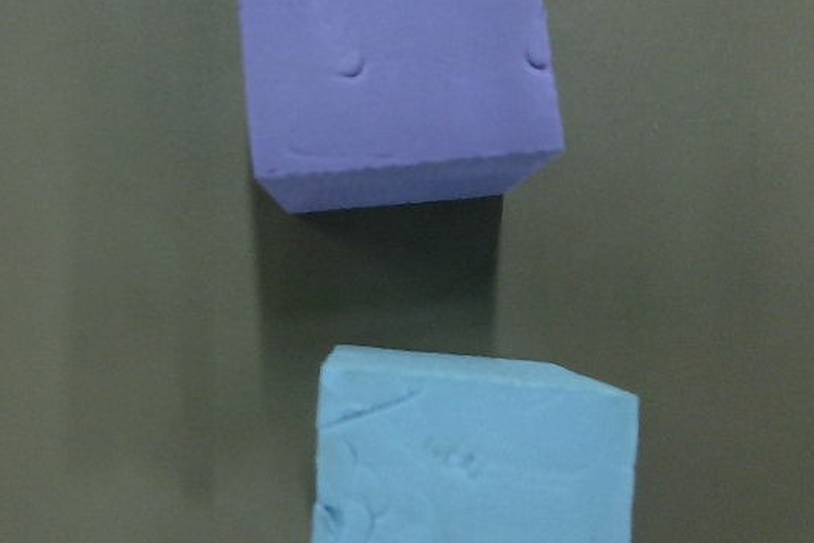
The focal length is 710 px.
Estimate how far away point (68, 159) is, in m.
0.202
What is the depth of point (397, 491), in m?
0.124
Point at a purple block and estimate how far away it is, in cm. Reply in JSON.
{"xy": [399, 77], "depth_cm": 14.1}
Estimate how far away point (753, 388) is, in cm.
19.1
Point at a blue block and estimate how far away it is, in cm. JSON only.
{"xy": [468, 466], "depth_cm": 12.4}
